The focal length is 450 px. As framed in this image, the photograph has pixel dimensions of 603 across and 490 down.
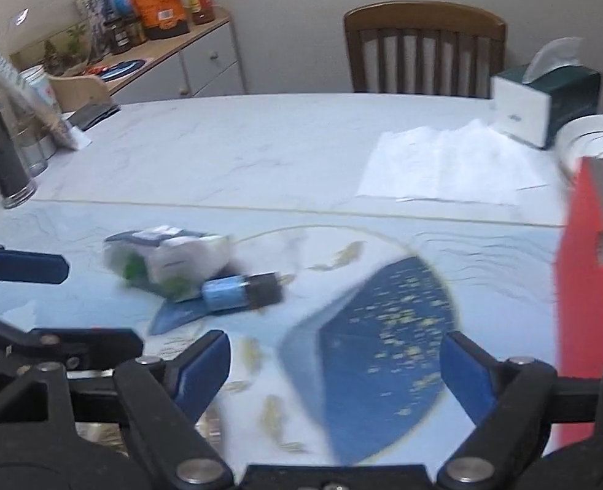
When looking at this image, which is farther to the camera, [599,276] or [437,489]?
[599,276]

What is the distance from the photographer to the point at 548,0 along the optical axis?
974mm

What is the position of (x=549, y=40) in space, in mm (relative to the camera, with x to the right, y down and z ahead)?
(679, -569, 1043)

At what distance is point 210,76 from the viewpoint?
1.231 metres

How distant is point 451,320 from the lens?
329 millimetres

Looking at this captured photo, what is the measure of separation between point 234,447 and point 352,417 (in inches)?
3.15

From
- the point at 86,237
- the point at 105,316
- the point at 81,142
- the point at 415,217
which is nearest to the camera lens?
the point at 105,316

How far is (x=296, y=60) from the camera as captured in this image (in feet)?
4.378

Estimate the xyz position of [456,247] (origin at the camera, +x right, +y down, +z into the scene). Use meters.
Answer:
(0.136, 0.003, 0.388)

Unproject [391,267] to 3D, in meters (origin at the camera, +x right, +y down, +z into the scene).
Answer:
(0.076, 0.019, 0.383)

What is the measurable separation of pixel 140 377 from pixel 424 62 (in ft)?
4.245

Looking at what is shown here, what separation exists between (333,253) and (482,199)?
16.4 cm

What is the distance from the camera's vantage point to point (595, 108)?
0.507 metres

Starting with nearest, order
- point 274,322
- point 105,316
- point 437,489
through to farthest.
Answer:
point 437,489 < point 274,322 < point 105,316

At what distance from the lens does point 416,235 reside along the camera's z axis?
41.0cm

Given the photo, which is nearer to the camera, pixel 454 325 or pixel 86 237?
pixel 454 325

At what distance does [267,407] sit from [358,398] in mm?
62

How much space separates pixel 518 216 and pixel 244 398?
300 mm

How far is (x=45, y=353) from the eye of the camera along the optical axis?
15.6 cm

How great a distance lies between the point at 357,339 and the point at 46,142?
25.78 inches

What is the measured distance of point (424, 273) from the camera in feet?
1.219

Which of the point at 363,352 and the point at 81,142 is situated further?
the point at 81,142

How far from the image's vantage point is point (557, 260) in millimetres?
332
